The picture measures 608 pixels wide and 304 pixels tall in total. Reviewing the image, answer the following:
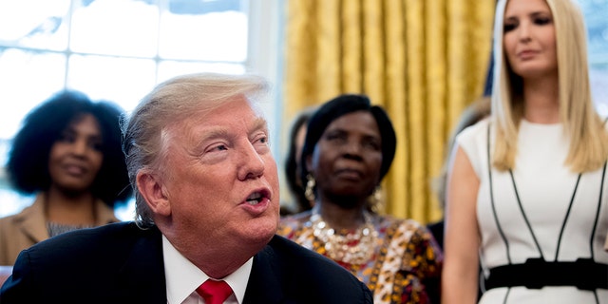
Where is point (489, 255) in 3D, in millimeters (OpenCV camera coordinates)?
(625, 347, 2799)

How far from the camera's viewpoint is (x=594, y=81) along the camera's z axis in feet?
16.5

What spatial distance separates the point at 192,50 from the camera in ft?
16.1

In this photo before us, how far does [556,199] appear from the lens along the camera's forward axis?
8.86 ft

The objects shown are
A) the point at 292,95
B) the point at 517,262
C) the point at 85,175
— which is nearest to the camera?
the point at 517,262

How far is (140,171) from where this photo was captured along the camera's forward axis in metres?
2.04

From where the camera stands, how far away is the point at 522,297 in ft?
8.67

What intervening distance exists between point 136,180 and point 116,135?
61.9 inches

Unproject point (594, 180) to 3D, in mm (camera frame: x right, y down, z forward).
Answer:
(948, 92, 2717)

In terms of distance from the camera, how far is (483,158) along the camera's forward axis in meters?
2.88

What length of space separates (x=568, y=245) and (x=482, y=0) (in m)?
2.54

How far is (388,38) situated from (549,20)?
1.90 meters

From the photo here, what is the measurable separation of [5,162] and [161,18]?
1.56 metres

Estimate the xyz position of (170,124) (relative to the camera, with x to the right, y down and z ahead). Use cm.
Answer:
(-32, -6, 199)

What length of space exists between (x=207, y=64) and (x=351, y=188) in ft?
6.59

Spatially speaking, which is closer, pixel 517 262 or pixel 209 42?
pixel 517 262

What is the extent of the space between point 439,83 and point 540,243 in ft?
7.14

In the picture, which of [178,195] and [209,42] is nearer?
[178,195]

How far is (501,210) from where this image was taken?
276 centimetres

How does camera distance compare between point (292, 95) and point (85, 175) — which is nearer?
point (85, 175)

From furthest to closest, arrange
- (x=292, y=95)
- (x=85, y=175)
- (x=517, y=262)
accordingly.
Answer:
(x=292, y=95)
(x=85, y=175)
(x=517, y=262)

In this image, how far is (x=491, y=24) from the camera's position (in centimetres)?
491

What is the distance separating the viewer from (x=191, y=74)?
2.06 m
